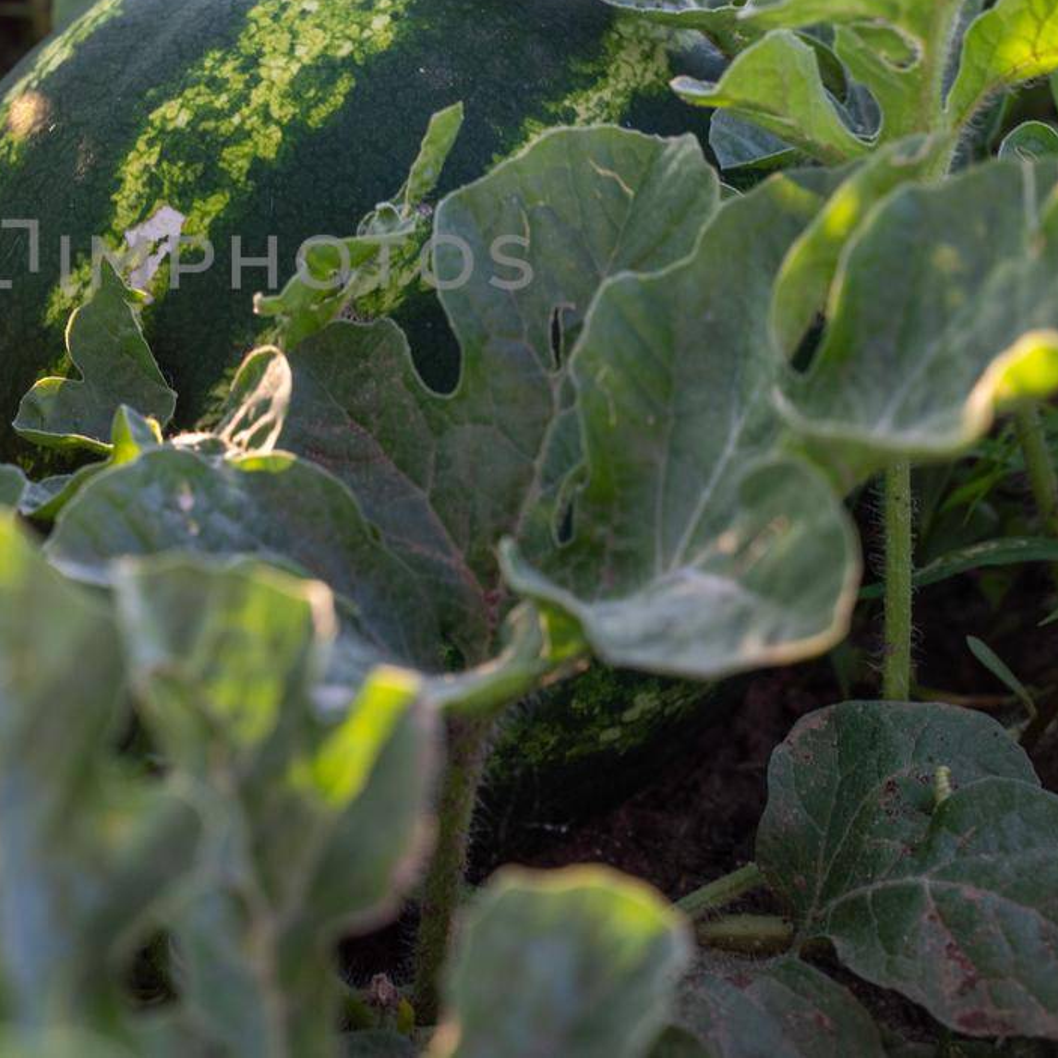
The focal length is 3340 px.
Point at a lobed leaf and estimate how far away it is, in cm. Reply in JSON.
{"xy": [1039, 291], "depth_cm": 74.4}
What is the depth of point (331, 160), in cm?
99.2
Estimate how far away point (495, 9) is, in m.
1.018
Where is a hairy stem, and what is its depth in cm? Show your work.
Position in the image: (449, 860)
Edges: (422, 1022), (473, 720)
Apparent span = √((473 - 422)² + (1022 - 720)²) = 306 px
Physical span ≈ 8.0 cm
Depth = focal length · physical span / apparent span = 3340 · 8.0 / 306 = 87.3 cm
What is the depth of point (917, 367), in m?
0.761
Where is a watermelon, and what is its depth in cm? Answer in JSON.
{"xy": [252, 131], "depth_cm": 100.3}
